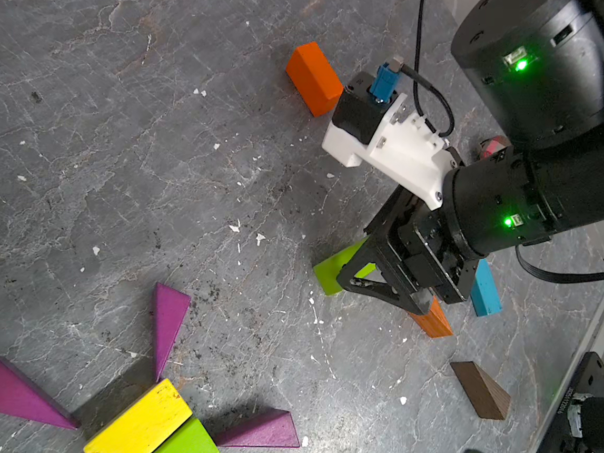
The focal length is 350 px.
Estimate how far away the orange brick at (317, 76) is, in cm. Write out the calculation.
True size ≈ 4.0 cm
Opposite edges: (297, 89), (332, 68)
Apparent size = √((332 − 297)² + (89 − 68)²) = 41 px
Distance = focal length × true size ÷ apparent size = 350 × 4.0 ÷ 41 = 34.1 cm
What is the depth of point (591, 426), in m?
0.41
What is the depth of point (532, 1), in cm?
14.2
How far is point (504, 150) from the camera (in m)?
0.21
